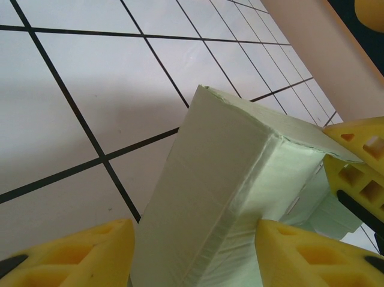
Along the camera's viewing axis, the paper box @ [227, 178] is 8 cm out.
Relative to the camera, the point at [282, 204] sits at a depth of 10 cm.
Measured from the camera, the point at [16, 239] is 10 cm away.
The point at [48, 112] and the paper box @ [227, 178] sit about 12 cm from each other.
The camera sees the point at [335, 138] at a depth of 14 cm.
